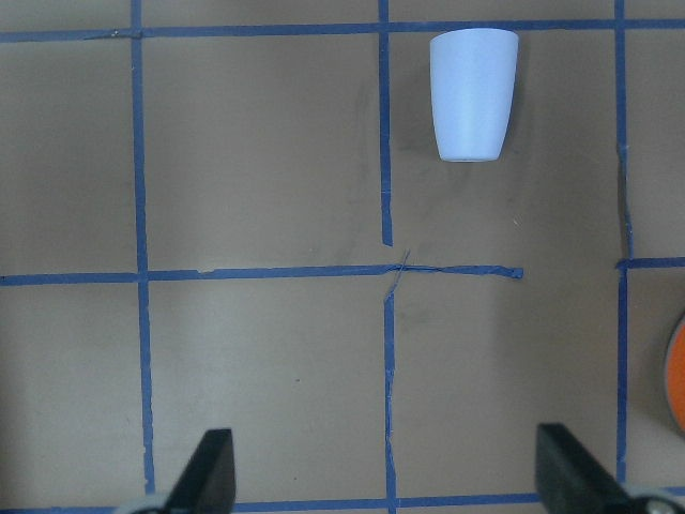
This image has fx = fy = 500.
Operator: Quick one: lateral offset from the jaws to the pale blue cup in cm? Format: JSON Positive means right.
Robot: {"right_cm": 9.8}
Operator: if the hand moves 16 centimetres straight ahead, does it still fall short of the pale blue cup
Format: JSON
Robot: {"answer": true}
